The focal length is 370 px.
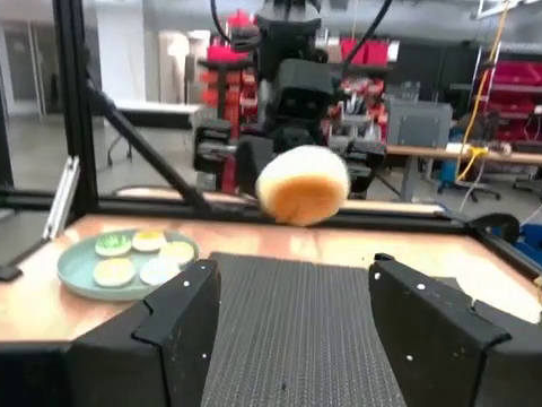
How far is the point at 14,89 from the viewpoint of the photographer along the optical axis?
3.685 m

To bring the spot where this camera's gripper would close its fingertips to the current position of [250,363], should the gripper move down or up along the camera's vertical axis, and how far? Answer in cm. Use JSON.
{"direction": "down", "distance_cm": 13.0}

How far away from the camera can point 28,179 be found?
3131 millimetres

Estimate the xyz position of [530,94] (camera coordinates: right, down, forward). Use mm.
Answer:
(2652, -1117, 3814)

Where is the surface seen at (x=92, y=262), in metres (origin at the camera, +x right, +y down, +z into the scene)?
(-0.245, 0.081, 0.490)

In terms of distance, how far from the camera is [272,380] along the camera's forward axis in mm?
323

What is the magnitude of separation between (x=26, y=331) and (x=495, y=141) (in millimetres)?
2760

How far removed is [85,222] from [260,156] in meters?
0.449

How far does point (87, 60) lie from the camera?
0.590 m

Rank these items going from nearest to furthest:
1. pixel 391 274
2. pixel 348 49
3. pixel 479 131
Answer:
pixel 391 274, pixel 348 49, pixel 479 131

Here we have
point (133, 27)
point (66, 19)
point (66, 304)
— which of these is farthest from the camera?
point (133, 27)

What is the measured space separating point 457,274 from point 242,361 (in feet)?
1.192

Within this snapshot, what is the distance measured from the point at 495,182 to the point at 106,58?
189.73 inches

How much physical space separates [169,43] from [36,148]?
200.0 centimetres

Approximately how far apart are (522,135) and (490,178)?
0.705 metres

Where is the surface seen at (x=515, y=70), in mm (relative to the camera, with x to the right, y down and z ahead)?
(2530, -1375, 3854)

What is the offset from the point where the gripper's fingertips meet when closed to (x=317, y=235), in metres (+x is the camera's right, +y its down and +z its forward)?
(0.075, 0.037, 0.538)

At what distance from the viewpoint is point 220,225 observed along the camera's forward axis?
25.88 inches

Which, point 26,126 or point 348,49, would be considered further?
point 26,126

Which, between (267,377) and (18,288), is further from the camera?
(18,288)

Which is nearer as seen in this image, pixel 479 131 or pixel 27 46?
pixel 479 131

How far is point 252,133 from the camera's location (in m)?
0.338

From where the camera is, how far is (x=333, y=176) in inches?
10.35

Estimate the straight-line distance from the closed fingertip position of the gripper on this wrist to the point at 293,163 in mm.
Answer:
163

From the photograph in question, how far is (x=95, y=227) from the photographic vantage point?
0.613 metres

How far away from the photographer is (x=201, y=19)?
14.418 feet

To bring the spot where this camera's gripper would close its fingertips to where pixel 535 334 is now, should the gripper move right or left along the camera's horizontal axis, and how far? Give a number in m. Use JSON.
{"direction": "right", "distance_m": 0.038}
